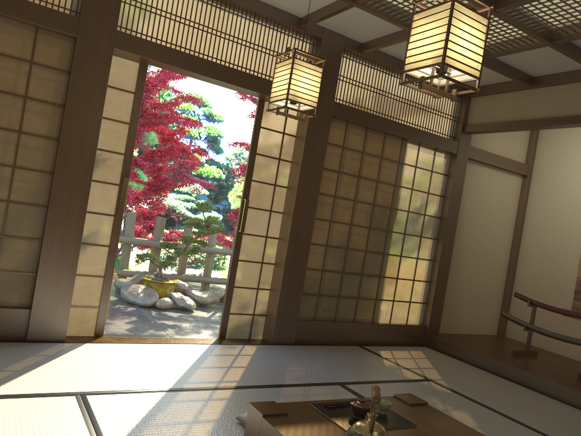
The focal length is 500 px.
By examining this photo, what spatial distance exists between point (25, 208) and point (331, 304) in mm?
2917

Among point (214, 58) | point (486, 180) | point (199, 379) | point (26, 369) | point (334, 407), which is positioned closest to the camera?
point (334, 407)

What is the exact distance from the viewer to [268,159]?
15.5ft

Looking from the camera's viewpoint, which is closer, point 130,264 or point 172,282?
point 172,282

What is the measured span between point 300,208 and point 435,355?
7.27 ft

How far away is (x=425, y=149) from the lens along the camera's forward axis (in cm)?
561

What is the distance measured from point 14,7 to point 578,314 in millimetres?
5503

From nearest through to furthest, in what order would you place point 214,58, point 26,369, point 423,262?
point 26,369, point 214,58, point 423,262

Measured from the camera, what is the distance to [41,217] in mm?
3687

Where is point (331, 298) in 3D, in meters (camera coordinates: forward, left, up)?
(5.12, -0.42, -0.82)

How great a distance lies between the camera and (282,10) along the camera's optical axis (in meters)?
4.46

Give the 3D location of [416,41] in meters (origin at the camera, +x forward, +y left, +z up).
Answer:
(2.05, -0.51, 0.72)

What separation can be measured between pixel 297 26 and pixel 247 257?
2152mm

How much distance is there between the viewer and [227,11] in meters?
4.28

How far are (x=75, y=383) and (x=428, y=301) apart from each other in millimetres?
4011

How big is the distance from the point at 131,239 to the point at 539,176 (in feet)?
17.4

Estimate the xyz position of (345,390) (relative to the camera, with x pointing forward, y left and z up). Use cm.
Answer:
(370, -40, -127)

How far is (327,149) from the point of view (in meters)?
4.94

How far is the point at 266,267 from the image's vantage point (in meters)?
4.82

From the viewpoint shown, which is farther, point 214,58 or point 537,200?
point 537,200

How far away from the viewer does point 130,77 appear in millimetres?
4029

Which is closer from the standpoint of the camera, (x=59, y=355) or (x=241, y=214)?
(x=59, y=355)

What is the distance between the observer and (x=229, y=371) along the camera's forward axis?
3697 millimetres
